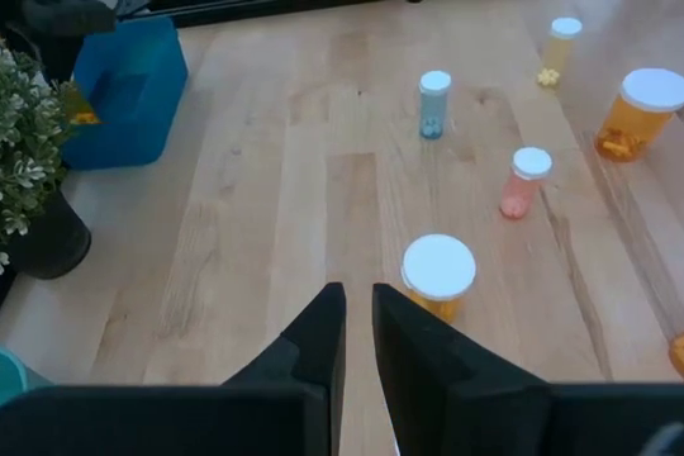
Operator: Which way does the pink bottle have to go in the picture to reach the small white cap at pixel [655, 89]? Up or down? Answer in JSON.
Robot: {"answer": "up"}
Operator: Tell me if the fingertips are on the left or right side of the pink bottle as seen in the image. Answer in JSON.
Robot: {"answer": "left"}
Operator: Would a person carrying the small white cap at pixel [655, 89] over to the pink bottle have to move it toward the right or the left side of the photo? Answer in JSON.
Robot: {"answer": "left"}
